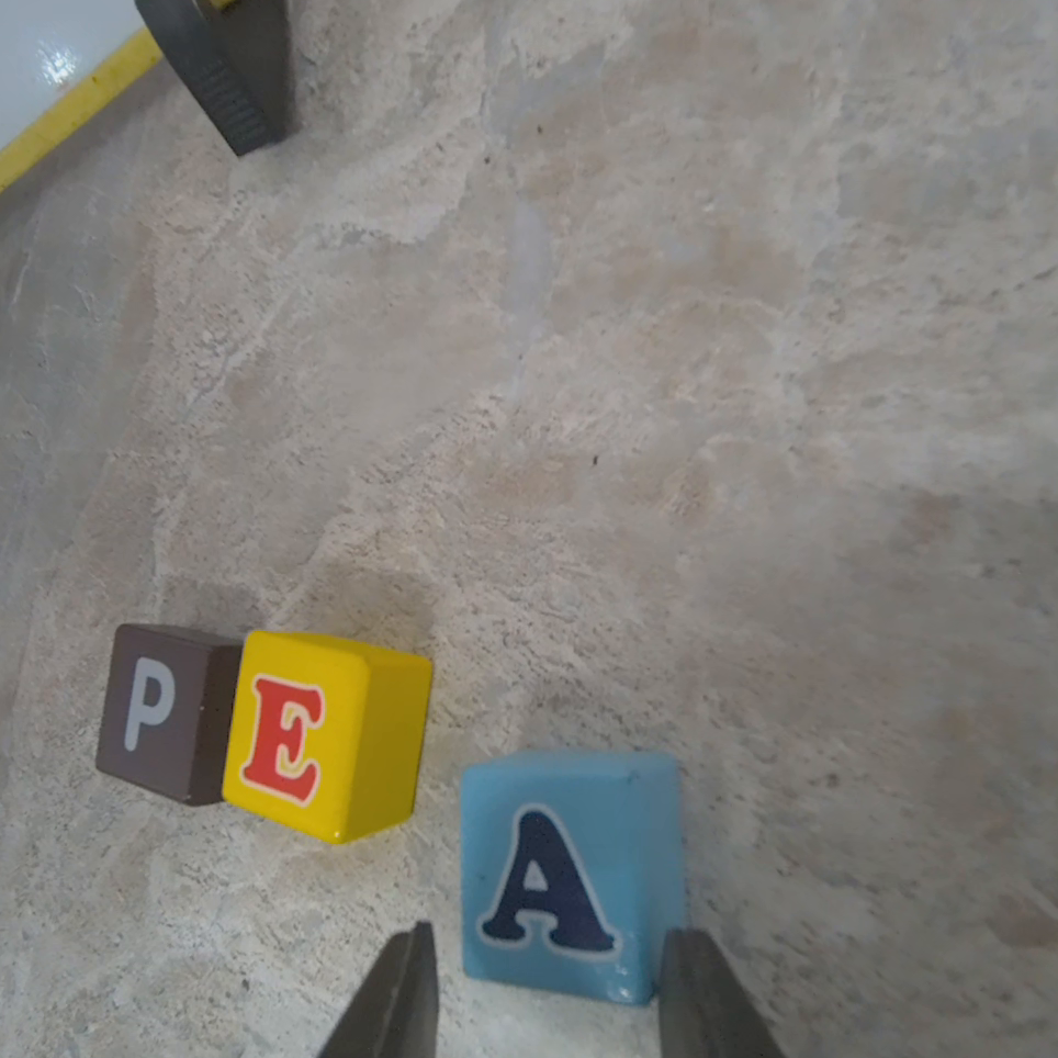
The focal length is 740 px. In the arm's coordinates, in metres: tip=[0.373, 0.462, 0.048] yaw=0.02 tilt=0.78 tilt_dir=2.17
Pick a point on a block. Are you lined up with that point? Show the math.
Block: pixel (569, 870)
Spot straight below the gripper: (554, 963)
Offset right in the picture ≈ 0.002 m
Offset up in the picture ≈ 0.010 m
Picture right, in the arm's axes = (cos(yaw), sin(yaw)) = (cos(0.02), sin(0.02)) = (1.000, 0.020)
Picture up, in the arm's axes = (-sin(yaw), cos(yaw)) = (-0.020, 1.000)
Move = offset right × picture right + offset up × picture up = 0.002 × (1.000, 0.020) + 0.010 × (-0.020, 1.000) = (0.002, 0.010) m
Target = tip + move = (0.373, 0.462) + (0.002, 0.010) = (0.375, 0.472) m
Length of the move = √(0.002² + 0.010²) = 0.010 m
Lined up (within 0.02 m)? 0.010 < 0.02, so yes
